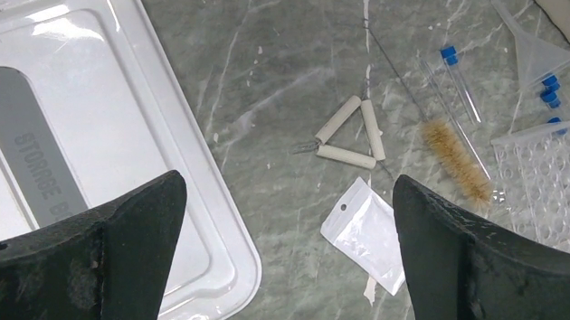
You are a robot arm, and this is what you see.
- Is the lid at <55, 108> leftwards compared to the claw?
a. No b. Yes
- b.
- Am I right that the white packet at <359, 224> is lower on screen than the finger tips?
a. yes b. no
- a.
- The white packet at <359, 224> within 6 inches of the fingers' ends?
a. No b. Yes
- a.
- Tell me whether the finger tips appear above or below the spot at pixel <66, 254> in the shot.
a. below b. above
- b.
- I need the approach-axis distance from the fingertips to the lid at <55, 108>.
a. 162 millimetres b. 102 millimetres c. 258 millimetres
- b.
